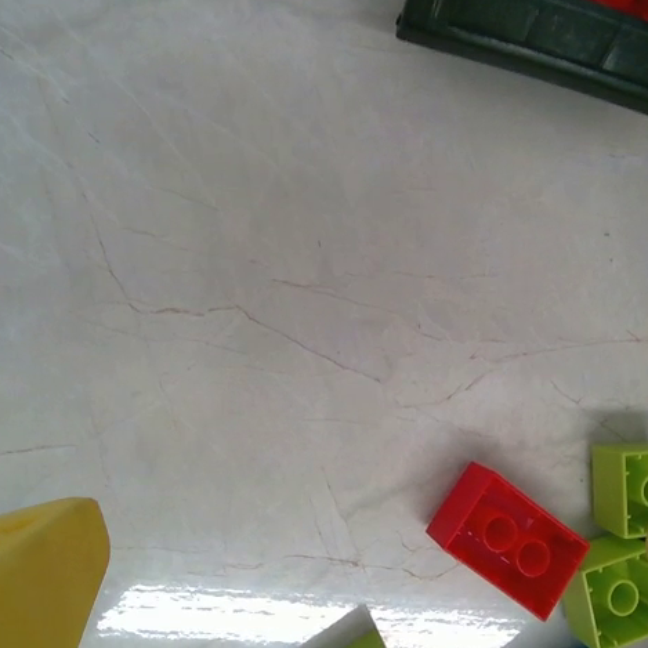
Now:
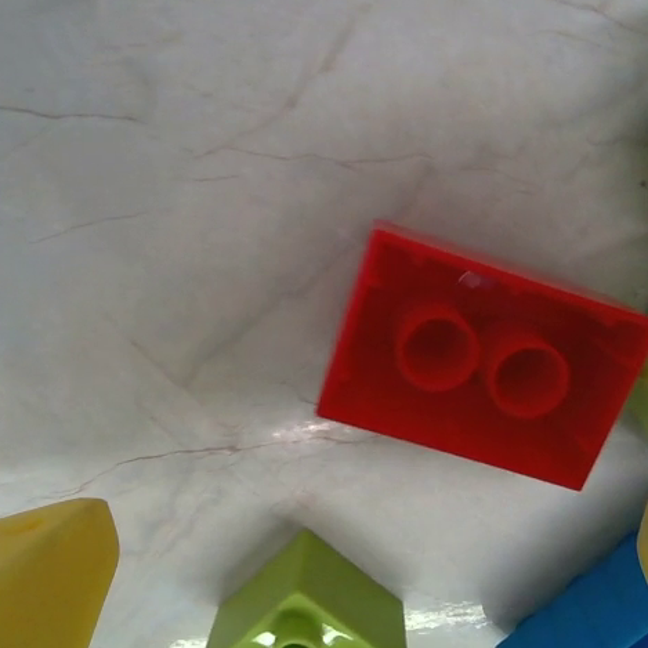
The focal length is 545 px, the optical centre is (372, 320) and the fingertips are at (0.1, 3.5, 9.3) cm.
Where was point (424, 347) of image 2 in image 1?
[494, 529]
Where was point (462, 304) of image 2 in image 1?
[513, 513]
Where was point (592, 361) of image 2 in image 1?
[559, 555]
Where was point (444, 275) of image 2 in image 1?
[510, 497]
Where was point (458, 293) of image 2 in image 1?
[512, 507]
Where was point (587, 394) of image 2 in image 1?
[555, 572]
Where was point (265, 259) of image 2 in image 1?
[411, 462]
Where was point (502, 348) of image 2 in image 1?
[526, 539]
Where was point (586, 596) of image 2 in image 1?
out of view
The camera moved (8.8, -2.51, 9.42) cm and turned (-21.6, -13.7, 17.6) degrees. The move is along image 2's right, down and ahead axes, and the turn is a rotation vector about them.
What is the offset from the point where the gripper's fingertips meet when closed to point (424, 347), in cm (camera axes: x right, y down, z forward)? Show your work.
In image 1: (494, 529)
Lens distortion: small
With the camera's turn undone = (494, 529) rotated by (21.6, 13.7, -17.6) degrees = (659, 257)
Disparity in x = 659 - 424 = 235 px
Pixels from centre = 659 - 372 = 287 px
Depth = (focal length · move right - pixels from centre · move ahead) / disparity = (545 · 8.8 - 287 · 9.42) / 235 = (4796 - 2703.54) / 235 = 2092.46 / 235 = 8.9 cm
Right of the camera = (x - centre x) · depth / focal length = (424 - 372) · 8.9 / 545 = 0.8 cm
Down from the camera = (y - centre y) · depth / focal length = (347 - 320) · 8.9 / 545 = 0.4 cm
From the fingertips = (right, down, depth) - fingertips = (0.8, 0.4, 8.9) - (0.1, 3.5, 9.3) = (0.7, -3.1, -0.4) cm
Between the fingers? no
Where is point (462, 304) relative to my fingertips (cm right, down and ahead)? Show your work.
In image 1: (513, 513)
Lens distortion: small
With the camera's turn undone = (513, 513) rotated by (21.6, 13.7, -17.6) degrees = (678, 236)
Disparity in x = 678 - 462 = 216 px
Pixels from centre = 678 - 372 = 306 px
Depth = (focal length · move right - pixels from centre · move ahead) / disparity = (545 · 8.8 - 306 · 9.42) / 216 = (4796 - 2882.52) / 216 = 1913.48 / 216 = 8.9 cm
Right of the camera = (x - centre x) · depth / focal length = (462 - 372) · 8.9 / 545 = 1.5 cm
Down from the camera = (y - centre y) · depth / focal length = (304 - 320) · 8.9 / 545 = -0.3 cm
From the fingertips = (right, down, depth) - fingertips = (1.5, -0.3, 8.9) - (0.1, 3.5, 9.3) = (1.4, -3.8, -0.4) cm
Between the fingers? no
